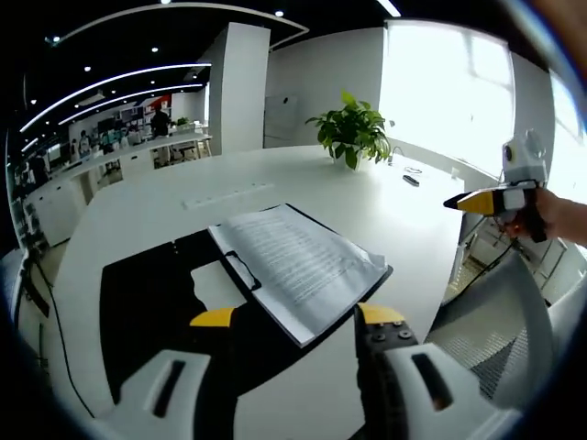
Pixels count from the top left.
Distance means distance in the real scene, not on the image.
range the point at (411, 300) to the point at (424, 226) - 0.29 m
deeper of the point at (411, 300) and the point at (238, 79) - the point at (238, 79)
depth to the point at (273, 381) - 0.15 m
which farther the point at (194, 151) vs the point at (437, 143) - the point at (194, 151)
the point at (158, 164) camera depth - 3.29 m
measured depth of the point at (424, 226) - 0.46 m
